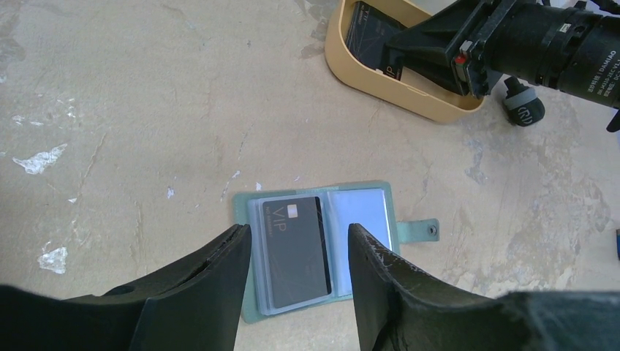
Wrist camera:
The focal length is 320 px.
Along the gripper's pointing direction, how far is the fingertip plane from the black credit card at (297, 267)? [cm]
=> 4 cm along the approach axis.
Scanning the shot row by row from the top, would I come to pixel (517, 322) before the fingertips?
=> No.
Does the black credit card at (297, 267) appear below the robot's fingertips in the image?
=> Yes.
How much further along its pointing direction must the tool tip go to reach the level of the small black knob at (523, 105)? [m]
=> 0.26 m more.
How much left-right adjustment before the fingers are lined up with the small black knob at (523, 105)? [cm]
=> Maybe 28 cm to the right.
